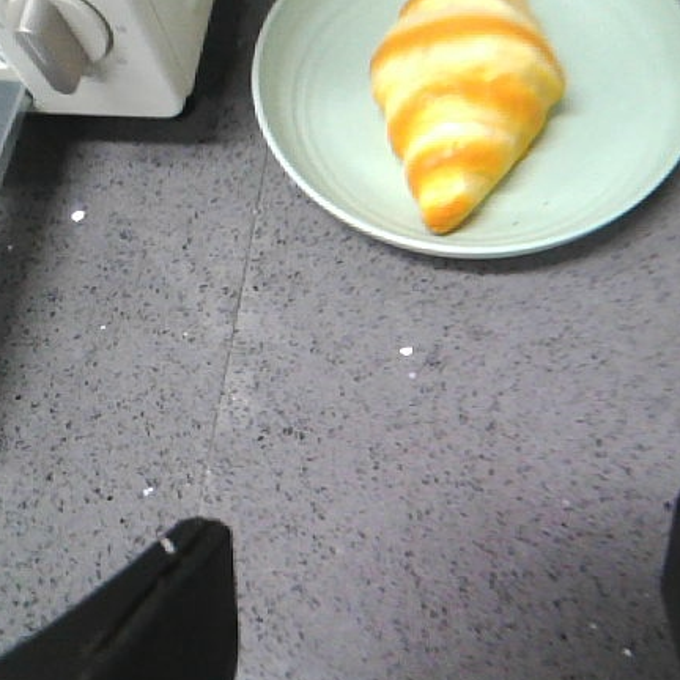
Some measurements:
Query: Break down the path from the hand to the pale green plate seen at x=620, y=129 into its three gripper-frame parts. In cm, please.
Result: Head 8.1 cm to the right, 4.4 cm up and 26.4 cm forward.
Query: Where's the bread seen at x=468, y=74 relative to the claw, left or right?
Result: Confirmed: right.
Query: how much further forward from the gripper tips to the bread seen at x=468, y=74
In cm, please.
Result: It's 23.5 cm.
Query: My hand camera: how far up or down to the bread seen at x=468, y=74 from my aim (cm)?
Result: Move 6.7 cm up.
